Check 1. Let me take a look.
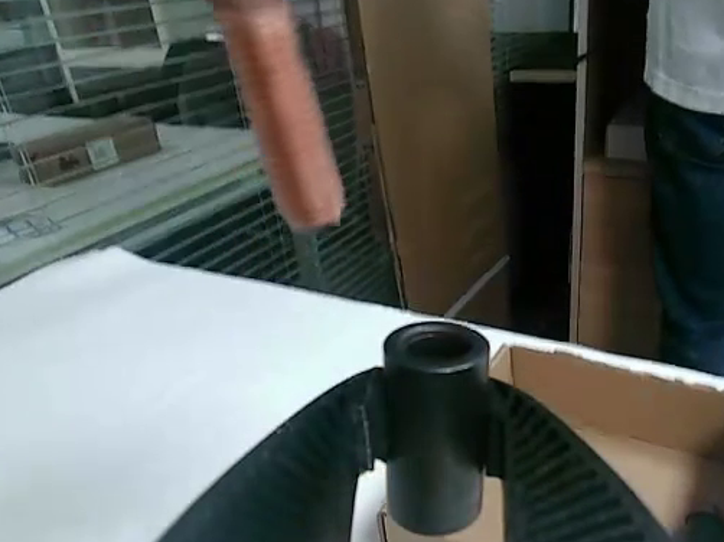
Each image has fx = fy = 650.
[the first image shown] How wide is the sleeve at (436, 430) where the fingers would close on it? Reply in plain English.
I'd put it at 0.8 in.

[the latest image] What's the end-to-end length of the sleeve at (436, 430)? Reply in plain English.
Around 1.8 in, longest side.

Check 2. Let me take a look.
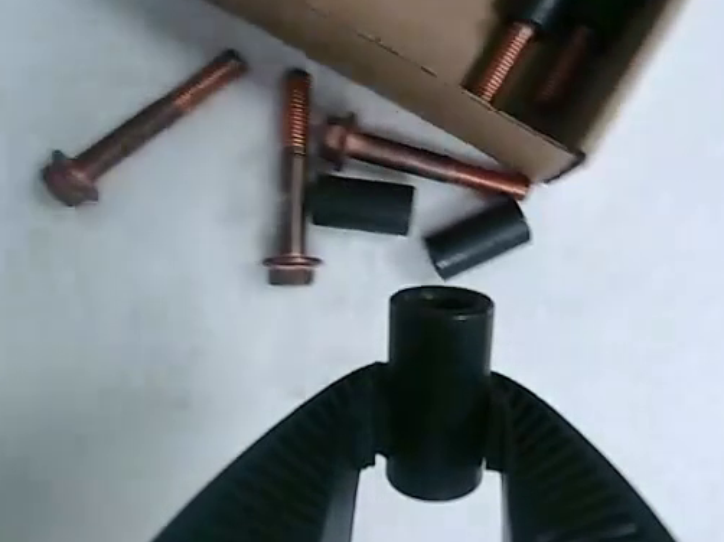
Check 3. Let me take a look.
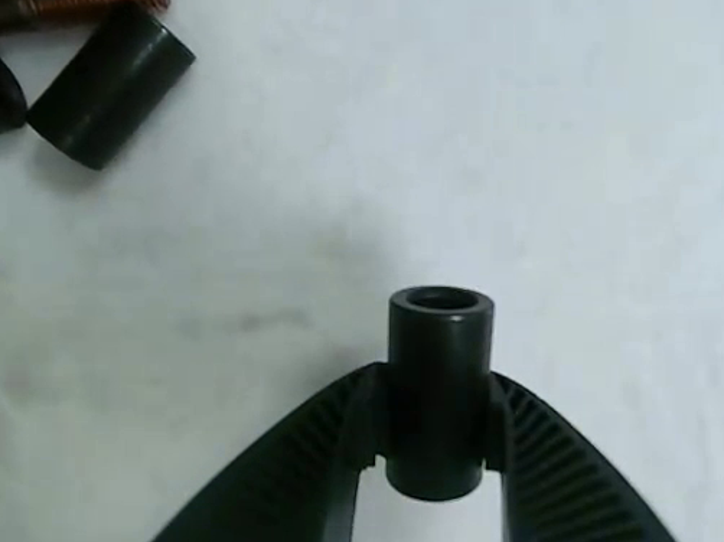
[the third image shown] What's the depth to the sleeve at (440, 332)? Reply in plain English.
Approximately 4.7 in.

